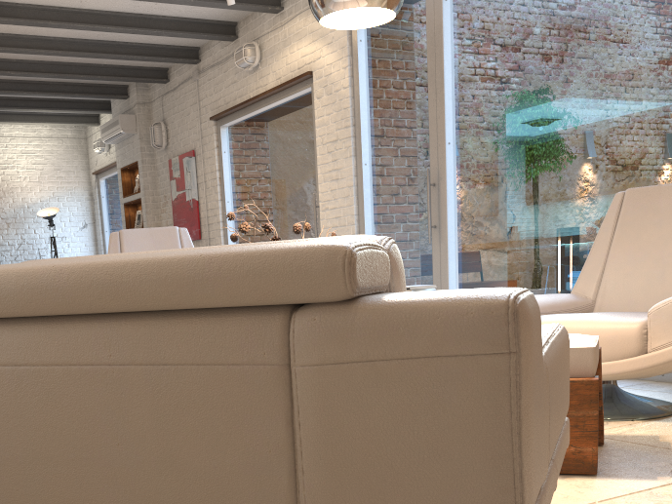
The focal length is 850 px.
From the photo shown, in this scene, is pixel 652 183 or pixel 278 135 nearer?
pixel 652 183

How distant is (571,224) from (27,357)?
13.8 ft

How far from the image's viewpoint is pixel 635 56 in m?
4.90

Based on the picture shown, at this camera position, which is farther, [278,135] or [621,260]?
[278,135]

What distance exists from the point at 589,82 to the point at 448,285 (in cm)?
161

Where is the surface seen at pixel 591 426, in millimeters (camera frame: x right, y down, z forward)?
(802, 544, 2674)

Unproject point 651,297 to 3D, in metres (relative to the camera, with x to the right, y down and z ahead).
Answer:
(1.44, 0.22, 4.06)

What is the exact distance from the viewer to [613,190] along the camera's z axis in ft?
16.4

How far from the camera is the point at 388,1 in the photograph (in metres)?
2.92

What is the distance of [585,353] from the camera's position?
2.73 meters

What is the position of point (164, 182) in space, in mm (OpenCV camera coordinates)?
(-2060, -813, 10471)

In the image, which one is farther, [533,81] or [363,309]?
[533,81]

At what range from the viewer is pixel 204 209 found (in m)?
9.51

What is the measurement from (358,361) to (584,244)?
4091mm

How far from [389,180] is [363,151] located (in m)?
0.37

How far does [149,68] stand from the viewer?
394 inches

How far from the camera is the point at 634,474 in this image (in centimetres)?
267

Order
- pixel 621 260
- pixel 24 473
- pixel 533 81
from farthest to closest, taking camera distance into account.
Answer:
1. pixel 533 81
2. pixel 621 260
3. pixel 24 473

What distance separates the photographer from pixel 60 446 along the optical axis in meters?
1.51

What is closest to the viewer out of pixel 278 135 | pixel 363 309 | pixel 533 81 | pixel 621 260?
pixel 363 309

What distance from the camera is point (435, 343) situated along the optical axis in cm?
128

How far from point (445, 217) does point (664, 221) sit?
2104 mm

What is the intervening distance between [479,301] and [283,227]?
22.9ft
